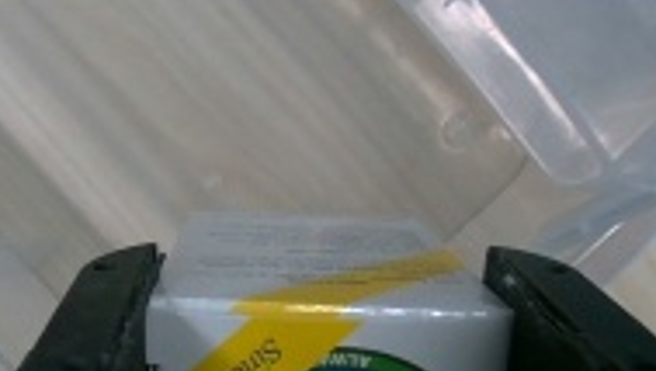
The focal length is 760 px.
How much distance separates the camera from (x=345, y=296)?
0.277 ft

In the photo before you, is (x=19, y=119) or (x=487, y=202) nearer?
(x=19, y=119)

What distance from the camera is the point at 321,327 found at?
0.265ft

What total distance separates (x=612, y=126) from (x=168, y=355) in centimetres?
24.6

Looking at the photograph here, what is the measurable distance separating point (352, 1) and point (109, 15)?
8.5 centimetres

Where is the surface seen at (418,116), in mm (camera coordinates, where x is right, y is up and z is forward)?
(31, 24, 279)

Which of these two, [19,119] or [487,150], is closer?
[19,119]

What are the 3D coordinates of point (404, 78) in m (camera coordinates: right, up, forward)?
(0.026, 0.038, 0.278)

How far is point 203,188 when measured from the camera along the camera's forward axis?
0.26 meters

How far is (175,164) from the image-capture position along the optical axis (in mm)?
262

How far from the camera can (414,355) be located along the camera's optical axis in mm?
83

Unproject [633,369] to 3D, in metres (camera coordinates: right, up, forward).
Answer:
(0.029, -0.018, 0.073)

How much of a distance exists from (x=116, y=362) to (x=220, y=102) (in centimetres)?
20.2

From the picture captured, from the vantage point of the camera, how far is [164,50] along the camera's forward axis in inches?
10.38

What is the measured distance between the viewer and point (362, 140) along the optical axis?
27.4 centimetres

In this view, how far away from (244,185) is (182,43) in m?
0.05

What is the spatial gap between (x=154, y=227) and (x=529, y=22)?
0.505 feet

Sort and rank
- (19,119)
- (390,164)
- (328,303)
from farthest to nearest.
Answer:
1. (390,164)
2. (19,119)
3. (328,303)

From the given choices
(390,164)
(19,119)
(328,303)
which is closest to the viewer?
(328,303)

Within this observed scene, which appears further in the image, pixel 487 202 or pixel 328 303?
pixel 487 202

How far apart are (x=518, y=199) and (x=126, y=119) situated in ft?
0.47

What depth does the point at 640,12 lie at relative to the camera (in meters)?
0.30

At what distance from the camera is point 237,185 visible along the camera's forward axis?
265 millimetres
